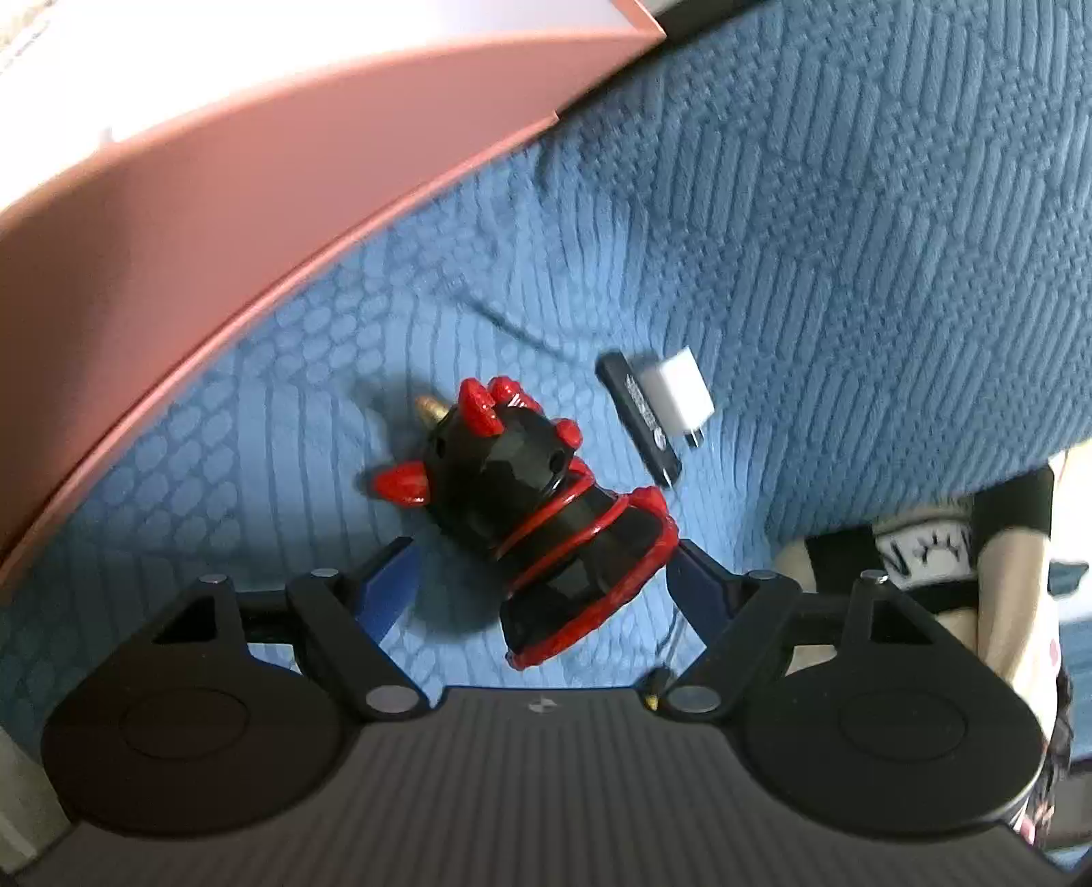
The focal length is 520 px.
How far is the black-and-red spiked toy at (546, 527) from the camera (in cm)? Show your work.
Real size ≈ 7.8 cm
Opposite edges: (452, 406), (613, 614)
Apparent size = √((613 − 452)² + (614 − 406)²) = 263 px
Distance = focal length × real size / apparent size = 520 × 7.8 / 263 = 15.4 cm
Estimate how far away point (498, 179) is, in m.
0.27
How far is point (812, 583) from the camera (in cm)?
34.8
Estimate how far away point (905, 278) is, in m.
0.24
